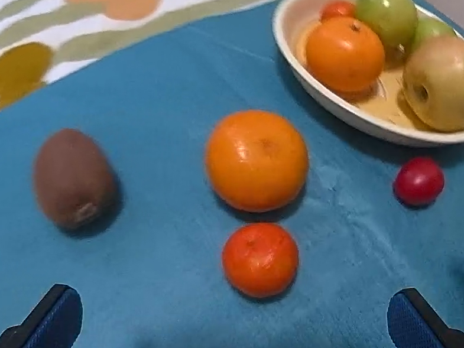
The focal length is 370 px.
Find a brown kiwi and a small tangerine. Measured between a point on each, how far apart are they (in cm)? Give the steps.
Brown kiwi: at (75, 186), depth ≈ 18.0 cm
Small tangerine: at (259, 260), depth ≈ 16.8 cm
Offset in the image plane ≈ 10.2 cm
Depth offset = 18.0 − 16.8 = 1.2 cm
Straight-line distance = √(offset in the image plane² + depth offset²) = √(10.2² + 1.2²) = 10.3 cm
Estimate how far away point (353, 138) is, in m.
0.248
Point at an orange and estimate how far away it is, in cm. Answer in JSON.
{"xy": [256, 159], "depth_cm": 18.3}
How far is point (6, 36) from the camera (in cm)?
57.0
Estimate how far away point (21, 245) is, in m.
0.192
